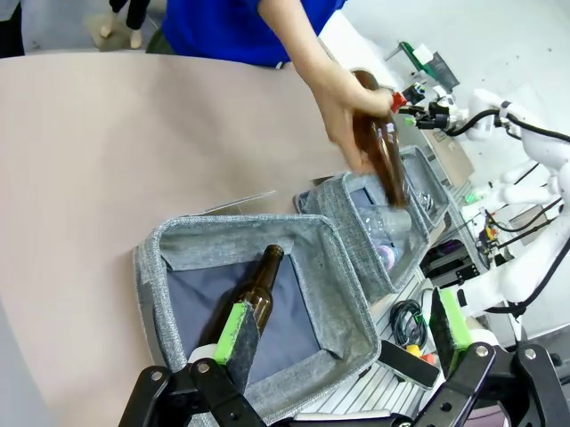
1. Checking: how far is point <558, 286> from my camera right now?
roughly 244.1 centimetres
2. The bottle basket at <349, 303> is how far from the camera?
roughly 45.8 centimetres
3. Say the depth of point <62, 73>.
roughly 35.3 centimetres
4. Find the difference in distance from the camera, point <276, 51> versus point <257, 191>.
roughly 15.4 centimetres
5. what is distance of point <454, 406> to the camera
roughly 6.3 centimetres
6. Distance of point <198, 247> from the lens?
roughly 39.2 centimetres
7. How far is point <456, 382> from me, looking through this camera?
roughly 7.1 centimetres
8. Q: distance between point <198, 247> and the bottle basket at <349, 303>?
roughly 23.2 centimetres
